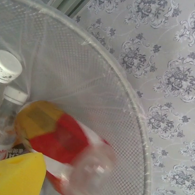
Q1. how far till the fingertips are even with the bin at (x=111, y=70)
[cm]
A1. Approx. 13.2 cm.

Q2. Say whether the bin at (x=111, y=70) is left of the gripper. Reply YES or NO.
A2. YES

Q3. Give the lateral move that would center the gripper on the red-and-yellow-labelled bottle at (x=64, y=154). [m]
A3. For the red-and-yellow-labelled bottle at (x=64, y=154): 0.059 m to the left.

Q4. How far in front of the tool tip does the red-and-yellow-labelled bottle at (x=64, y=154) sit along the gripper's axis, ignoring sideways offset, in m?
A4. The red-and-yellow-labelled bottle at (x=64, y=154): 0.065 m.

